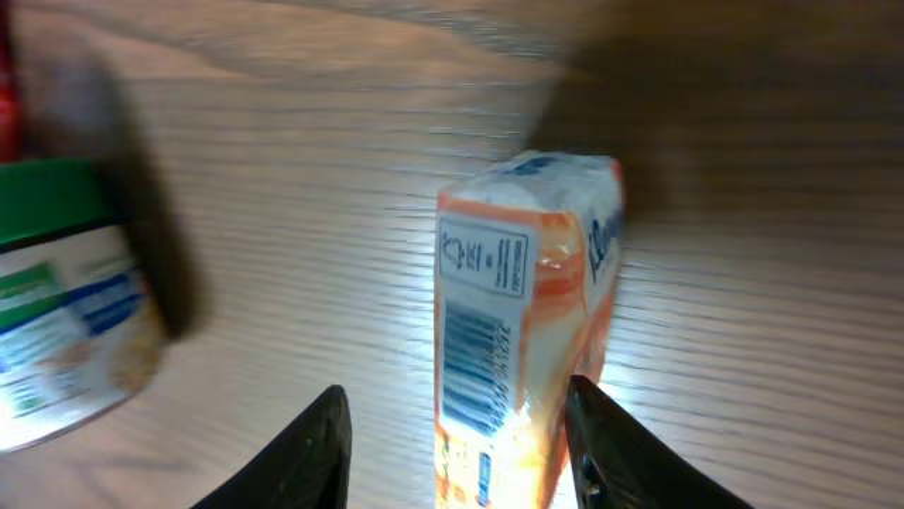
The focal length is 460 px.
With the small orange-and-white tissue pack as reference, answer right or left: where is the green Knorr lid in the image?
Left

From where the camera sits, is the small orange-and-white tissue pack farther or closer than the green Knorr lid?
Closer

